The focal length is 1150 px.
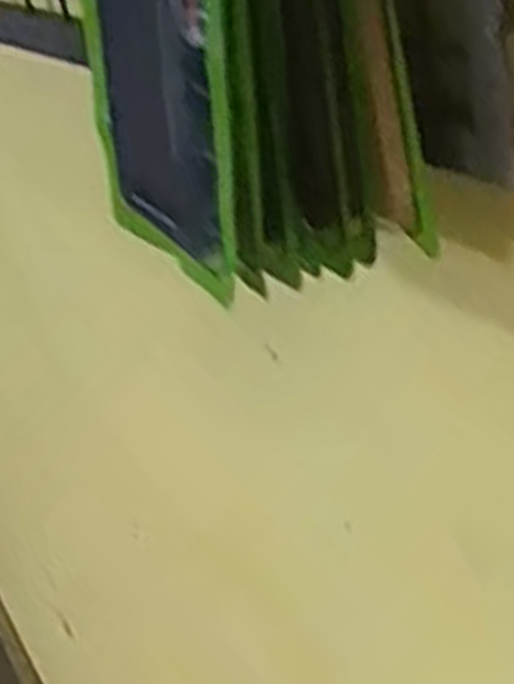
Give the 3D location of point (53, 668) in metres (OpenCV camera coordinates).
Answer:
(-0.290, 0.468, 1.670)

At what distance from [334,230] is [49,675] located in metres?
1.356

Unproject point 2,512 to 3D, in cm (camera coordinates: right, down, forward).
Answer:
(-36.2, 24.4, 166.4)

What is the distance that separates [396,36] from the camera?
0.425 m

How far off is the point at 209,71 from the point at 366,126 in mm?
68

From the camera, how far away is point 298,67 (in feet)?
1.375

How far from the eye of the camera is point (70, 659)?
66.19 inches

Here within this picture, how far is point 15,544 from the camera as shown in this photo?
1.673 m

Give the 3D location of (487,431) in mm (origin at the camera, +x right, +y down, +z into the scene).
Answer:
(278, 107, 1376)

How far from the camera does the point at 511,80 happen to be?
1.325 feet

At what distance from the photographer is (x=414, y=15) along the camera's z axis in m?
0.437

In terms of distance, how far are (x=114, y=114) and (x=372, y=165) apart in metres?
0.117

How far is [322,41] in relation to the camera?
1.373 feet

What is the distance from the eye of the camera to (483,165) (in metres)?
0.429

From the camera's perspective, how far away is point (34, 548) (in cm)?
166.9
